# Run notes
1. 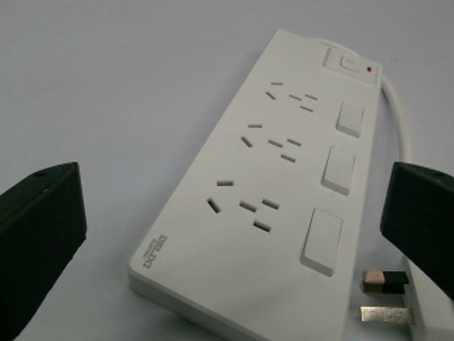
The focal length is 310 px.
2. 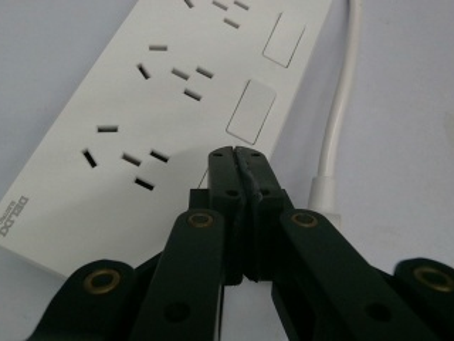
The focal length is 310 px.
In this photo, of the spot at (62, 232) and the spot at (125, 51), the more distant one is the spot at (125, 51).
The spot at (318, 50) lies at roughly 7.4 inches from the camera.
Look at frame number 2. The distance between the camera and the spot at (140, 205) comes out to 4.6 inches.
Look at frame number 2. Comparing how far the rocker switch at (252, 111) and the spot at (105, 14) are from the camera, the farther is the spot at (105, 14).
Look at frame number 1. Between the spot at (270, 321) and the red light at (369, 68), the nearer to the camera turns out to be the spot at (270, 321).
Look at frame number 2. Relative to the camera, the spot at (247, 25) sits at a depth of 5.9 inches.
